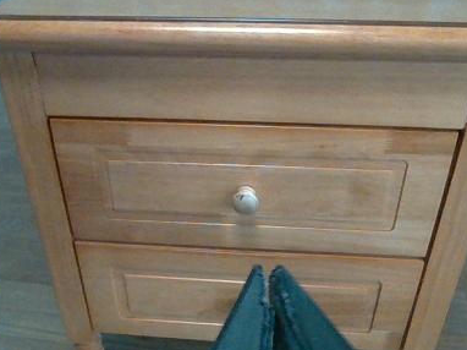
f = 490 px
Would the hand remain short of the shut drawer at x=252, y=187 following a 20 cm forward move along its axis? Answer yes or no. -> Yes
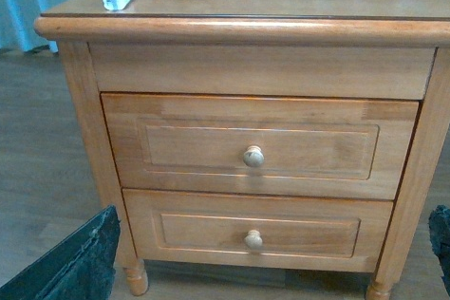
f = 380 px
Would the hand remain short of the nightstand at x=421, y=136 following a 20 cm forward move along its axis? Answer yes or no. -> Yes
